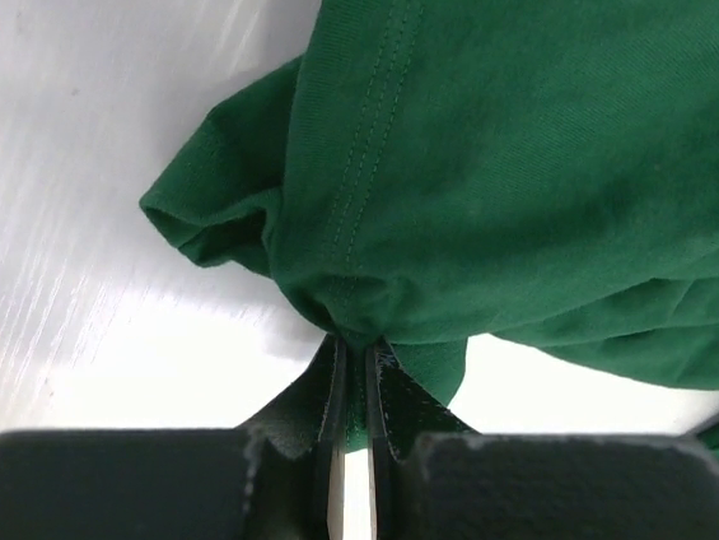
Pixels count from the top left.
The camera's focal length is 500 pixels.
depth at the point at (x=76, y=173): 11.7 centimetres.
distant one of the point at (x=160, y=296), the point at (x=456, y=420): The point at (x=160, y=296).
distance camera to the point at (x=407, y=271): 12.7 centimetres.
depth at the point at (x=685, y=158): 13.9 centimetres.
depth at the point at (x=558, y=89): 12.2 centimetres.
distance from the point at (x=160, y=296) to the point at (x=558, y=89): 11.7 centimetres.
